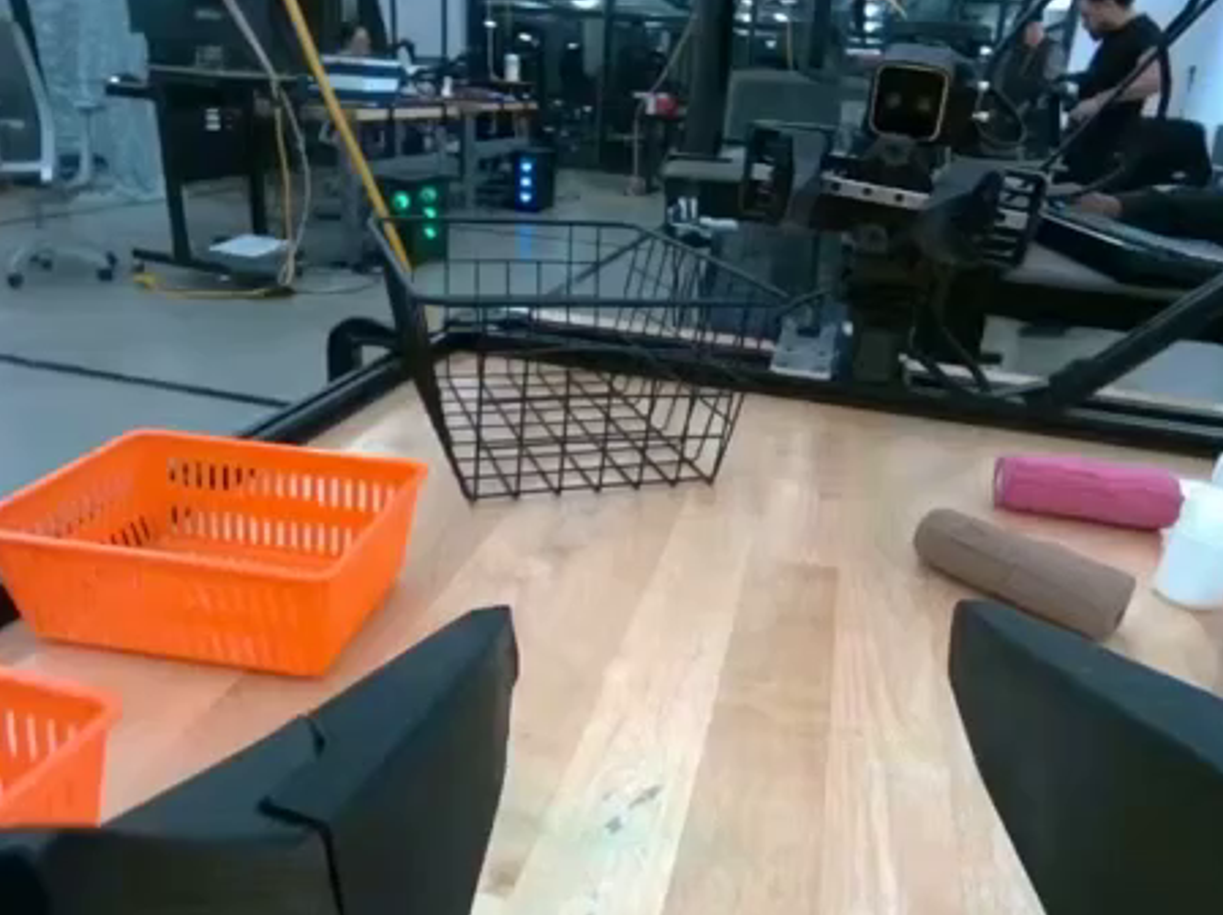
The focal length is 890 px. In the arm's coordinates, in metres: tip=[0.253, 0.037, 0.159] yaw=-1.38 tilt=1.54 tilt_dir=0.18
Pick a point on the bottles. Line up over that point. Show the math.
Bottles: at (1213, 532)
Going straight down, the gripper lands: below the image
Gap right in the image ≈ 0.291 m
Gap up in the image ≈ 0.318 m
Image right, in the arm's axes = (cos(yaw), sin(yaw)) = (cos(-1.38), sin(-1.38)) = (0.190, -0.982)
Image up, in the arm's axes = (-sin(yaw), cos(yaw)) = (0.982, 0.190)
Move = gap right × image right + gap up × image up = 0.291 × (0.190, -0.982) + 0.318 × (0.982, 0.190) = (0.368, -0.225) m
New position = tip + move = (0.253, 0.037) + (0.368, -0.225) = (0.621, -0.188) m
Distance to move = √(0.368² + (-0.225)²) = 0.431 m
Lined up before the move (within 0.02 m)? 0.431 ≥ 0.02, so no
